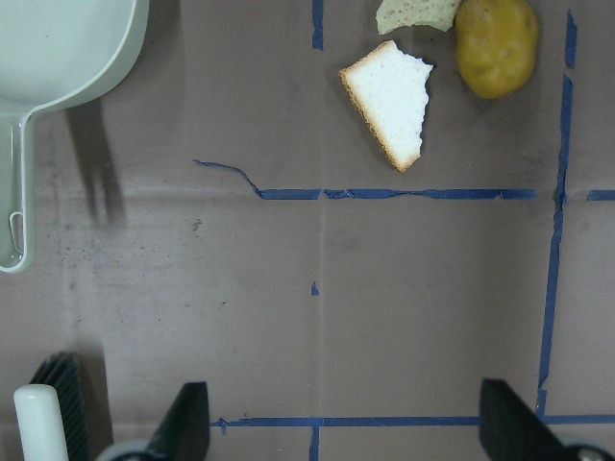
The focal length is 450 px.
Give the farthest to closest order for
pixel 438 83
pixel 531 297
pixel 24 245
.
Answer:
pixel 531 297
pixel 438 83
pixel 24 245

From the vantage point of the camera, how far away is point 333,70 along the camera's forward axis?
1.371 ft

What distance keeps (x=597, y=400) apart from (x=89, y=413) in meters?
0.537

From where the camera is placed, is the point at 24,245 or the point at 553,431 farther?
the point at 553,431

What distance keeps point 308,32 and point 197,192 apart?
183 mm

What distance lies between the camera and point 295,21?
0.411 m

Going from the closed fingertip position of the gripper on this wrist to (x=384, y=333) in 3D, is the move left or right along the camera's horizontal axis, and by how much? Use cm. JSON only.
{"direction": "right", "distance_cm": 6.5}

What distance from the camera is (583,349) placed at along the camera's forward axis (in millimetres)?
463

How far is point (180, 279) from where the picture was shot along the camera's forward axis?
0.447m

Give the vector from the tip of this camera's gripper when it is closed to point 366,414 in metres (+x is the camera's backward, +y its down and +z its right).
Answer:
(-0.311, 0.136, 0.048)

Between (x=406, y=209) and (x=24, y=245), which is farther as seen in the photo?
(x=406, y=209)

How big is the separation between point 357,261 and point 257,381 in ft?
0.536

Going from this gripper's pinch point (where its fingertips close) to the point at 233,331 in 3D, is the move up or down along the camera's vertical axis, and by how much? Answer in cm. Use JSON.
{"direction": "down", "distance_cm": 4.6}

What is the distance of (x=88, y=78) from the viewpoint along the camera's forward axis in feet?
1.356

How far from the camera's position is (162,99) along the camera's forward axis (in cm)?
42.0

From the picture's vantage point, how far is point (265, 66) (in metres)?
0.417

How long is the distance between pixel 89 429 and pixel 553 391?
0.491 metres

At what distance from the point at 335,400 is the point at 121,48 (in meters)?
0.386

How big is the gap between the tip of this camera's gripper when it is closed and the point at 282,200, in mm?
292

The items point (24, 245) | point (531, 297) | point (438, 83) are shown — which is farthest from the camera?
point (531, 297)

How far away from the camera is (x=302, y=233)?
1.447 ft

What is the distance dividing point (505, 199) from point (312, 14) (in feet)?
0.835

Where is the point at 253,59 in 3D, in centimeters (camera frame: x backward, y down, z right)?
(-41.5, -15.9, -5.2)

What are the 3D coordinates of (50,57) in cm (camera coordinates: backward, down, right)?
(-41.1, -16.0, -23.9)

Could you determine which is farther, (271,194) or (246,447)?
(246,447)

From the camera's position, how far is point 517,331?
45.9 centimetres

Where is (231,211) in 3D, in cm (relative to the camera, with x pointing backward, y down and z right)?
(-43.7, -1.8, -7.7)
